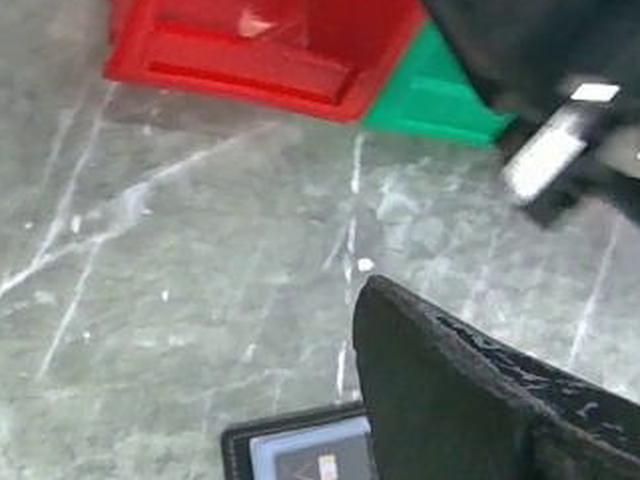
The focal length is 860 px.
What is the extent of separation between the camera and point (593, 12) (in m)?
0.180

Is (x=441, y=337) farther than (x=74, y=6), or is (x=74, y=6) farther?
(x=74, y=6)

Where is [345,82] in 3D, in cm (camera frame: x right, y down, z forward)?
(1.0, -6.7, 37.3)

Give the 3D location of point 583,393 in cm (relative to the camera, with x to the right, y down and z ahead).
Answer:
(2.7, 1.6, 10.1)

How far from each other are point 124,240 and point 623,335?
30.0 centimetres

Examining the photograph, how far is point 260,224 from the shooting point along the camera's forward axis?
39.0 centimetres

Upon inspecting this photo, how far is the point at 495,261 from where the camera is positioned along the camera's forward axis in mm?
471

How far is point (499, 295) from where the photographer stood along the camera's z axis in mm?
470

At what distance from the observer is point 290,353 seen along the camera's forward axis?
39.3 centimetres

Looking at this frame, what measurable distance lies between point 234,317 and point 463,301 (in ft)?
0.431

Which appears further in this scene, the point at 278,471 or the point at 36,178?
the point at 278,471

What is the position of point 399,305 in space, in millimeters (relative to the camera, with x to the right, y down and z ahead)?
(11, 9, 129)

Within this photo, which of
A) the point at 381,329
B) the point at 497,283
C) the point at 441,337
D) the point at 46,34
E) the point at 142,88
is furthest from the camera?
the point at 497,283

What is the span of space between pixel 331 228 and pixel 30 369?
6.18 inches

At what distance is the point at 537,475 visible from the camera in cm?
8.8

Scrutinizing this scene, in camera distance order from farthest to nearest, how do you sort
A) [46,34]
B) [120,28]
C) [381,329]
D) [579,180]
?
[46,34]
[120,28]
[579,180]
[381,329]

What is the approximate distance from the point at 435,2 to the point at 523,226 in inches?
10.76

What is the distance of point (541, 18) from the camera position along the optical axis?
181 millimetres

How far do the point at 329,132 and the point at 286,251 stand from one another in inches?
2.49

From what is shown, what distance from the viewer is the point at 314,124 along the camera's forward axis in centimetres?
41.2

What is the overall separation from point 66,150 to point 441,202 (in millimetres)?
199

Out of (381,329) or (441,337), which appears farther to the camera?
(381,329)

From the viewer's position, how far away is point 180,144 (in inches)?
14.54
